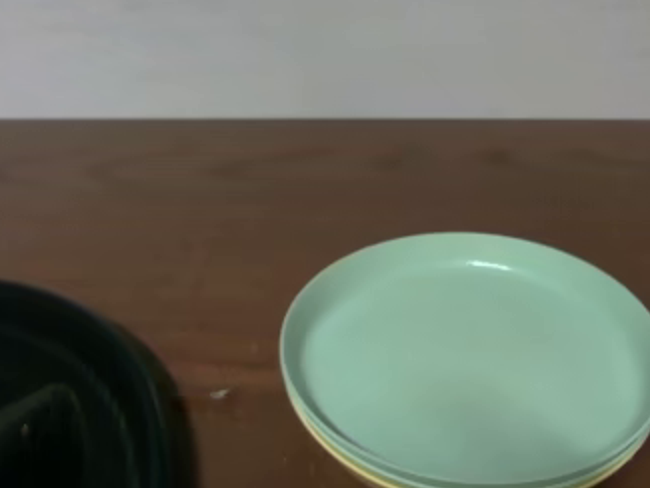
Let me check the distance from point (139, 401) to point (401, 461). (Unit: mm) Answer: approximately 125 millimeters
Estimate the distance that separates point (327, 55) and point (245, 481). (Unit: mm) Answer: approximately 407 millimeters
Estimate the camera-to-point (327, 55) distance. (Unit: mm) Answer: approximately 590 millimeters
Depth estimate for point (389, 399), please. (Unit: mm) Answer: approximately 321 millimeters
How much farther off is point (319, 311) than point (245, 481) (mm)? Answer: approximately 65 millimeters
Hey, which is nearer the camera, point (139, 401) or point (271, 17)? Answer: point (139, 401)
